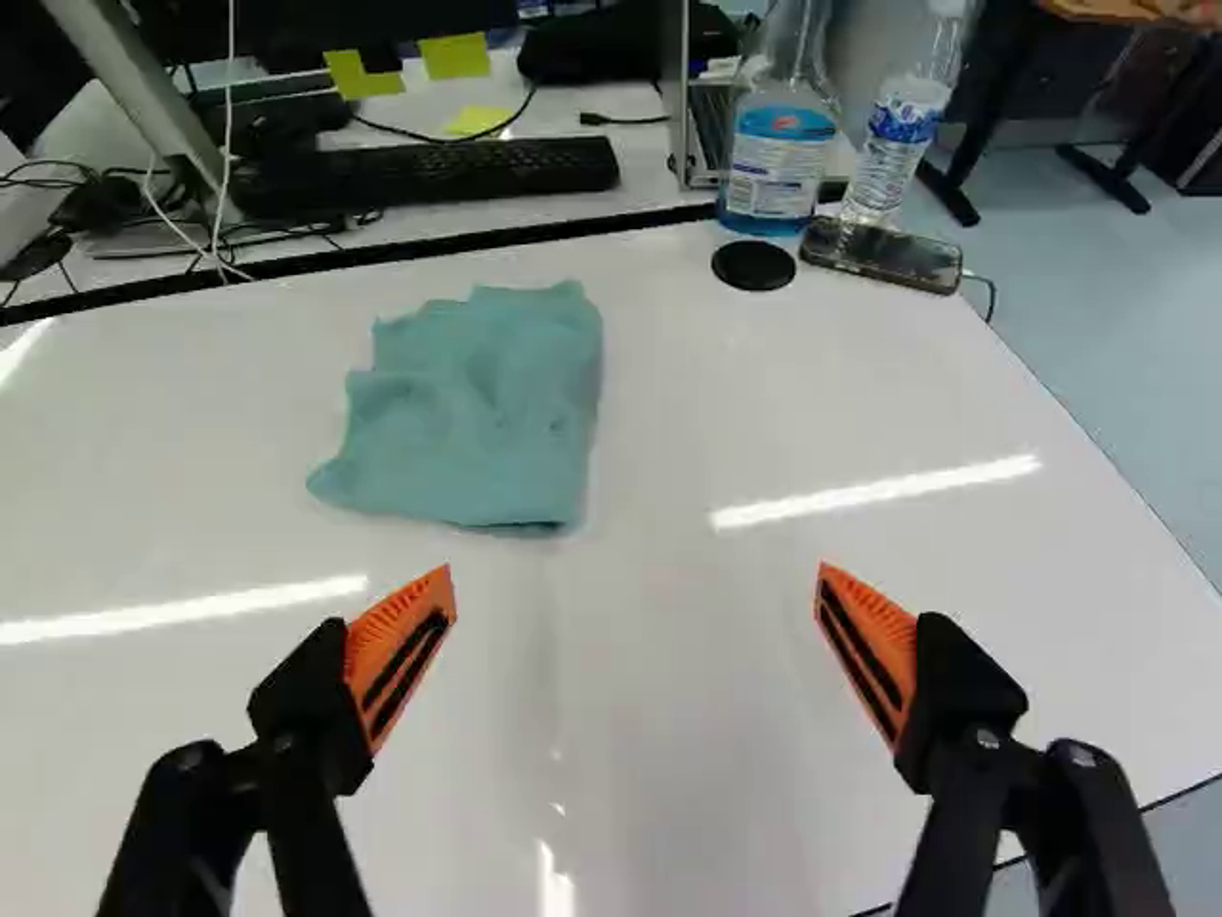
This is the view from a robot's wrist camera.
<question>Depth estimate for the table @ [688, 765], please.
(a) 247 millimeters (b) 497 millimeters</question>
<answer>a</answer>
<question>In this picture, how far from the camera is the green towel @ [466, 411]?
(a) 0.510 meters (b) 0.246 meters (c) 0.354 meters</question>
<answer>c</answer>
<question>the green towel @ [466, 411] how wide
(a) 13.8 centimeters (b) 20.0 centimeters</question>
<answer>b</answer>
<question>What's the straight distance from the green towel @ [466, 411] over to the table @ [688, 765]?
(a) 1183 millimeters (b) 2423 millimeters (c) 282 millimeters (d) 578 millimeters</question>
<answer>c</answer>
